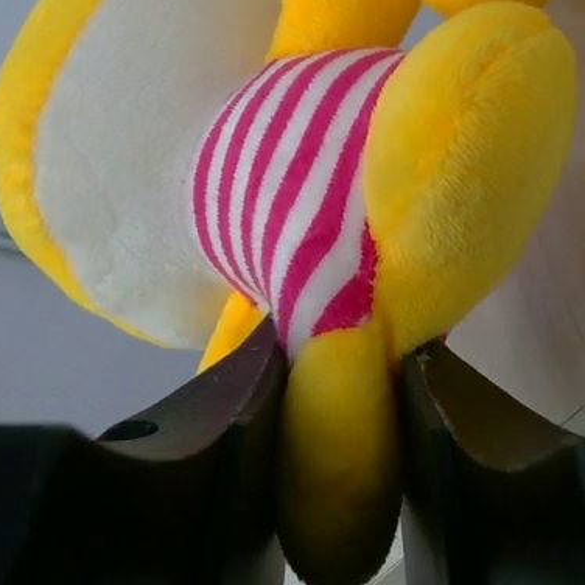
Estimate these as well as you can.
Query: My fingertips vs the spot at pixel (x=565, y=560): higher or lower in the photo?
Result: The fingertips are higher in the photo.
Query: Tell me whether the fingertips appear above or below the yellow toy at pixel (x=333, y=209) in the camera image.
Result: The fingertips appear below the yellow toy at pixel (x=333, y=209) in the camera image.
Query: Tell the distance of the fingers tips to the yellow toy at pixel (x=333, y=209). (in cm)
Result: 5 cm, roughly.
